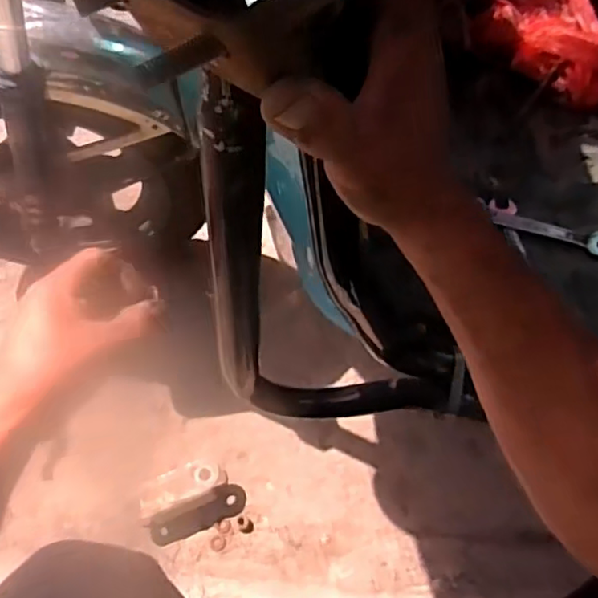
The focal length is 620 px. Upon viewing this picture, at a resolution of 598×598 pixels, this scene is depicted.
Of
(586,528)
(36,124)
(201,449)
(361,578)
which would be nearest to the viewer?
(586,528)

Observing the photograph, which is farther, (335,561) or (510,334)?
(335,561)

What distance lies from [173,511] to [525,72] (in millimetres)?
685

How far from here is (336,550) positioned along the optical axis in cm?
81.3

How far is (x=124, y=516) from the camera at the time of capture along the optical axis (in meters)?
0.85

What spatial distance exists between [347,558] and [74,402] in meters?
0.42

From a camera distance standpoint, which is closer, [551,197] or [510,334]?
[510,334]

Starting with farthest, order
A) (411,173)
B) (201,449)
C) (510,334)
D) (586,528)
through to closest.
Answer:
(201,449)
(586,528)
(510,334)
(411,173)

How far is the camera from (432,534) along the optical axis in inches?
31.73

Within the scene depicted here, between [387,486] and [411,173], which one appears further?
[387,486]

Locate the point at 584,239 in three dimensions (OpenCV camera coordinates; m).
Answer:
(0.295, -0.063, 0.637)

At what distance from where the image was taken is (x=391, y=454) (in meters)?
0.86

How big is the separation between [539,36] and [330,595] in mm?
713

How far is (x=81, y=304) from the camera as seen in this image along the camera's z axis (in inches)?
15.75

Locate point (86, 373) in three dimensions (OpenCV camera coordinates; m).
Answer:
(-0.297, 0.101, 0.872)

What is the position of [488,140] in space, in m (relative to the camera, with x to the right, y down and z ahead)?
(0.222, -0.187, 0.710)

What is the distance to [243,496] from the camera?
0.86 m

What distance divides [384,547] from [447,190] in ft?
2.11

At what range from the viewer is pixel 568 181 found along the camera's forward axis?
0.68 metres

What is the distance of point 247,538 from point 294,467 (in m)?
0.11

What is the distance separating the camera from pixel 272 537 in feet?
2.72

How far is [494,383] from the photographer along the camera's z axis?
328 mm

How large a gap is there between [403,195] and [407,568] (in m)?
0.65
